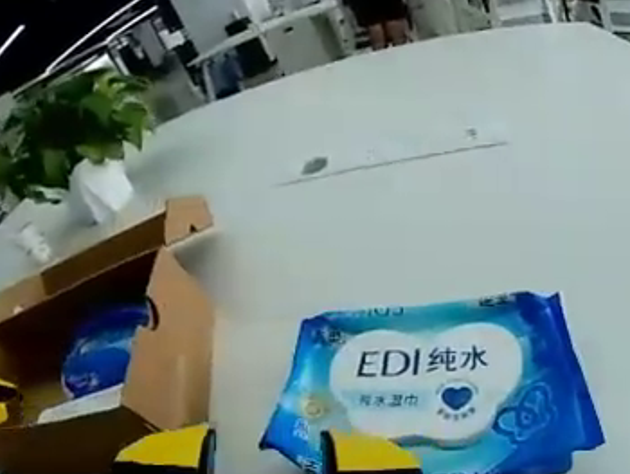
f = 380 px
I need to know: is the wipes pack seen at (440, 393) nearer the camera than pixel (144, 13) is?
yep
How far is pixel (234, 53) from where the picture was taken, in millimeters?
approximately 3991mm
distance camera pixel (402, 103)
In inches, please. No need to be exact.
approximately 23in
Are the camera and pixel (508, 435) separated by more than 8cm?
yep
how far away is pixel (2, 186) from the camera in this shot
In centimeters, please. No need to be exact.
approximately 53cm
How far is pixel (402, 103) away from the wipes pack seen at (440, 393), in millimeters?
approximately 504mm
